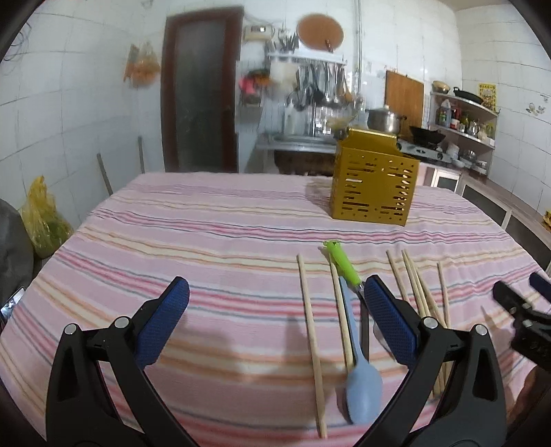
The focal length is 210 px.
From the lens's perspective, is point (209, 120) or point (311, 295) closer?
point (311, 295)

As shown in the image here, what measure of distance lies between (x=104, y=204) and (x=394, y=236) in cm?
58.2

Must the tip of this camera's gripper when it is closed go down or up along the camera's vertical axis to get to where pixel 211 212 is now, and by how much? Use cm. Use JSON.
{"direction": "up", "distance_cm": 4.6}

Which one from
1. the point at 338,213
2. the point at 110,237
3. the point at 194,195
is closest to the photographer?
the point at 110,237

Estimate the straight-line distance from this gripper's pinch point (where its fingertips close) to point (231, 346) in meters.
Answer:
0.09

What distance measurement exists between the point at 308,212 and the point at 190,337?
0.956ft

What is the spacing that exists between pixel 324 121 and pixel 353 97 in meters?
0.32

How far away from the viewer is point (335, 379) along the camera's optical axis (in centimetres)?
13.4

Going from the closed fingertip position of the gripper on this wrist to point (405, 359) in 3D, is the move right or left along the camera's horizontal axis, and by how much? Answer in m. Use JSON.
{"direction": "right", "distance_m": 0.048}

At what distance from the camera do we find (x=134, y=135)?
55.45 inches

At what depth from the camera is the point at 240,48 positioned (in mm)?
1217

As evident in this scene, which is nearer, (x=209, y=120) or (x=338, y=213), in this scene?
(x=338, y=213)

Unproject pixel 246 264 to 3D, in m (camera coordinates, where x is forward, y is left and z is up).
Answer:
(0.259, 0.036, -0.057)

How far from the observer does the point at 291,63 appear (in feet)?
3.97

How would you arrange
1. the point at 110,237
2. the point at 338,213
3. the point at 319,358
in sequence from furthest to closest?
1. the point at 338,213
2. the point at 110,237
3. the point at 319,358

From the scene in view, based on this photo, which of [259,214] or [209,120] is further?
[209,120]

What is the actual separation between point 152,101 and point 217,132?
0.67 meters

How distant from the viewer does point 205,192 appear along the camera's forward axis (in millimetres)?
443

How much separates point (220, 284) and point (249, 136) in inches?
59.87

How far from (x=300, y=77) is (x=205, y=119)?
2.620ft

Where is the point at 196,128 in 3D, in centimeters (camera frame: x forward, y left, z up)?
(152.4, 64.1, 73.4)

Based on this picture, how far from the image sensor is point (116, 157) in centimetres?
120.8

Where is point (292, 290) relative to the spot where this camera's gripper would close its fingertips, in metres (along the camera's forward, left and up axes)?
(0.094, -0.019, -0.044)

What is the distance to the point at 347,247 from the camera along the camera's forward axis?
0.973ft

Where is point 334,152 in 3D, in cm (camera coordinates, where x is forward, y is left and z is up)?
(107.1, -31.3, 35.4)

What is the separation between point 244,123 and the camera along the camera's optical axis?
4.955 feet

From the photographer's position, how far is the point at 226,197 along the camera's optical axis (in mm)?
427
